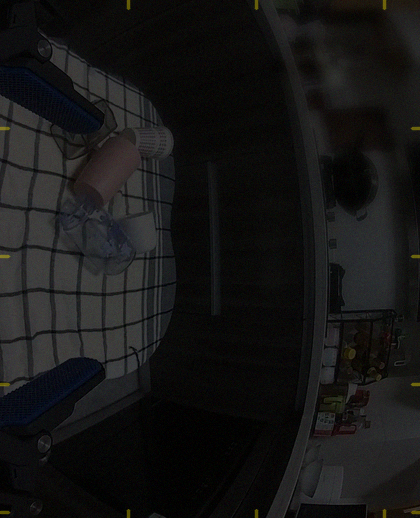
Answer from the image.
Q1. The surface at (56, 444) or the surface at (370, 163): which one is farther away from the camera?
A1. The surface at (370, 163).

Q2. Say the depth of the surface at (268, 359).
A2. About 0.927 meters.

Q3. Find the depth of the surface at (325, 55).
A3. About 1.126 meters.

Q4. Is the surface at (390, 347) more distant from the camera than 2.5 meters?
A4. No.

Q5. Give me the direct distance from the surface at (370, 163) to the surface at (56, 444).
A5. About 1.556 meters.

